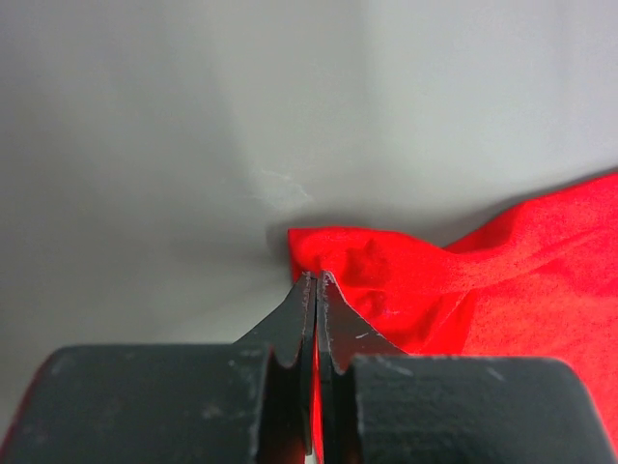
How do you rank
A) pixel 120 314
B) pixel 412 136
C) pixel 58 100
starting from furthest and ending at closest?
1. pixel 412 136
2. pixel 120 314
3. pixel 58 100

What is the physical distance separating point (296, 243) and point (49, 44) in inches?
3.92

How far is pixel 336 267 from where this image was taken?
15.8cm

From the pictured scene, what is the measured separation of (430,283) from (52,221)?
0.146 meters

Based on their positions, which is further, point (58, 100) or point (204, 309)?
point (204, 309)

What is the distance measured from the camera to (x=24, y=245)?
116mm

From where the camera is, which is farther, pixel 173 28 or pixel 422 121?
pixel 422 121

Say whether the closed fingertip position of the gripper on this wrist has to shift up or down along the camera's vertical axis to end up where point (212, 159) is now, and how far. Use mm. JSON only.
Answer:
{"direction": "up", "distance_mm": 45}

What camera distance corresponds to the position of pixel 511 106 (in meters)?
0.188

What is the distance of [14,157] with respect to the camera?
0.361 ft

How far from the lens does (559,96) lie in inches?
7.91

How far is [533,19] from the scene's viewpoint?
7.14 inches

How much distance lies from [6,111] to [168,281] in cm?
7.0

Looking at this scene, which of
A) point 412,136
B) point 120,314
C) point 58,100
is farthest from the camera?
point 412,136

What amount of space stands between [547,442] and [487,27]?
0.190 meters

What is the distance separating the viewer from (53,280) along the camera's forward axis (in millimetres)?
121

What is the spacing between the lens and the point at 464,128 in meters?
0.179

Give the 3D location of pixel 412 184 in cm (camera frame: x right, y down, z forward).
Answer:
(4.5, -2.2, 17.3)

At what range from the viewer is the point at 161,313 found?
13.8 centimetres

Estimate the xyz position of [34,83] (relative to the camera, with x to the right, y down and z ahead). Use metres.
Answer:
(-0.081, -0.043, 0.108)

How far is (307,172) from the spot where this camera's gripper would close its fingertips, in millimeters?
43

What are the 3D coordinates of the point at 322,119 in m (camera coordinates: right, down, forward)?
(0.003, -0.044, 0.148)

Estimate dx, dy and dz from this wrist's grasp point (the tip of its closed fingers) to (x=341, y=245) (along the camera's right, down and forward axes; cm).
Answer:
(1.0, -1.4, 0.4)

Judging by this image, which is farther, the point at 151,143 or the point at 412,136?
the point at 412,136

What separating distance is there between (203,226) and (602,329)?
0.282 meters

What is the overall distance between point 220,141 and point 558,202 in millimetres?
187

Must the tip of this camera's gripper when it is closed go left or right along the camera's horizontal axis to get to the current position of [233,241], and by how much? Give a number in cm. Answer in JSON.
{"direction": "left", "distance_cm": 3.2}
